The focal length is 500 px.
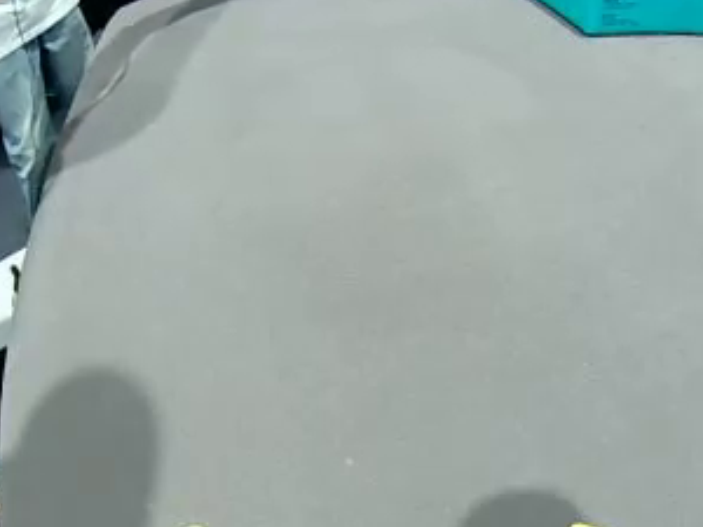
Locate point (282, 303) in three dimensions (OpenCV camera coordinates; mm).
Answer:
(-44, 24, 311)

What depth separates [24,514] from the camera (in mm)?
248

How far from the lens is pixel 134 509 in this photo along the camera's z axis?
24.1 cm

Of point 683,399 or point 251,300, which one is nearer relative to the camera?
point 683,399

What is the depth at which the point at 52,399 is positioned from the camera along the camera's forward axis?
0.300 metres

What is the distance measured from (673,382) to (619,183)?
0.162 metres

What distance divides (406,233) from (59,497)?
288mm

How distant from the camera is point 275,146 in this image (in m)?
0.416

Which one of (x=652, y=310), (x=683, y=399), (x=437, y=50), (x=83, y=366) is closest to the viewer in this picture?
(x=683, y=399)

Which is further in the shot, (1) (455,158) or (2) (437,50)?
(2) (437,50)

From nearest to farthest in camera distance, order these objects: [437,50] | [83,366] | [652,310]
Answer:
[652,310], [83,366], [437,50]

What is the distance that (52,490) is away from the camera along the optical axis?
0.841 feet

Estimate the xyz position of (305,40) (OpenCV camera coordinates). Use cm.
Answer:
(-5.6, -26.5, 54.5)

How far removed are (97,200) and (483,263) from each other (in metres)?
0.352

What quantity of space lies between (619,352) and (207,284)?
0.267 m

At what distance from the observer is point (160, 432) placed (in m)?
0.270

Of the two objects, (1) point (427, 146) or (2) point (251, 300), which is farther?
(1) point (427, 146)

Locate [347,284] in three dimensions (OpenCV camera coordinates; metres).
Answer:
(-0.002, 0.013, 0.311)

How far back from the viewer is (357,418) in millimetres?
255

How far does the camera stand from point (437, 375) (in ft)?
0.860

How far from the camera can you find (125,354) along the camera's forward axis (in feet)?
1.018

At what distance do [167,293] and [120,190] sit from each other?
15.5cm

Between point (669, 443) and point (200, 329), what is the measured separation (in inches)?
11.38
